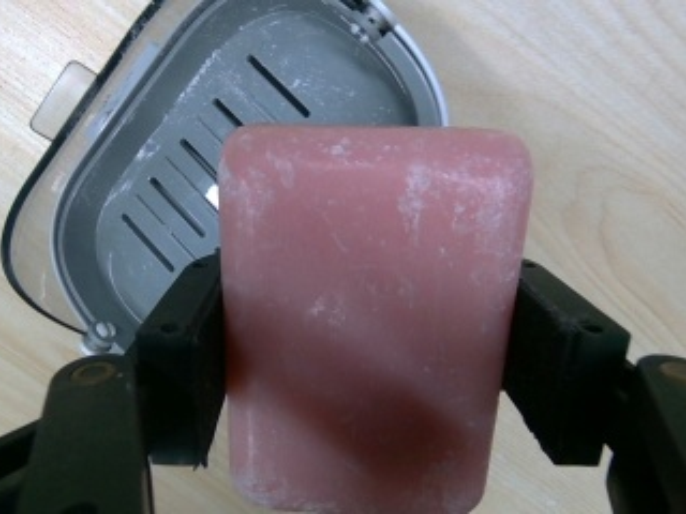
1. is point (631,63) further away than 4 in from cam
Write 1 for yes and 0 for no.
1
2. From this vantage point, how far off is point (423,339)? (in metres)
0.075
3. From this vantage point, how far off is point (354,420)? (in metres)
0.078
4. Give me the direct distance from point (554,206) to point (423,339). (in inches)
5.0
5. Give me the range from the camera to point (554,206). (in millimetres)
178
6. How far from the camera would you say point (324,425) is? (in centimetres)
7.8
